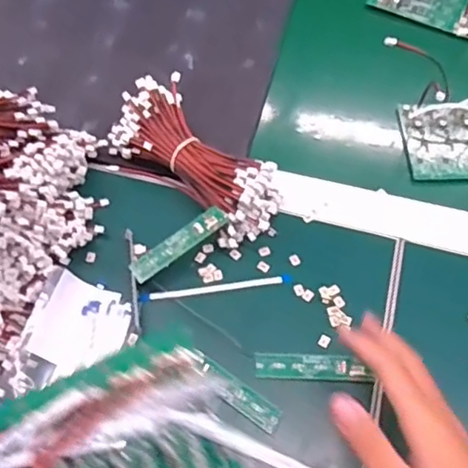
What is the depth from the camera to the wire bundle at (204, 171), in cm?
50.8
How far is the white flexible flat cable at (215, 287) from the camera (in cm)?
46.6
